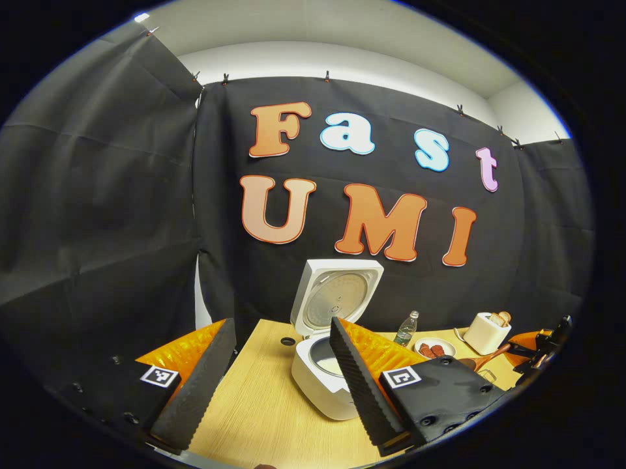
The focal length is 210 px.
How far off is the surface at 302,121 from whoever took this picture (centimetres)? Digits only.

81.2

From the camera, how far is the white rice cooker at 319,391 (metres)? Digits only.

0.328

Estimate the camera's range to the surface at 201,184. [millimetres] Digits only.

855

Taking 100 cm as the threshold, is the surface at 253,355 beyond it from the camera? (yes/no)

No.

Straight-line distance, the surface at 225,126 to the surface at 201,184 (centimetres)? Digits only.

36.2

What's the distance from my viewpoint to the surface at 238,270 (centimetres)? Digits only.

95.7

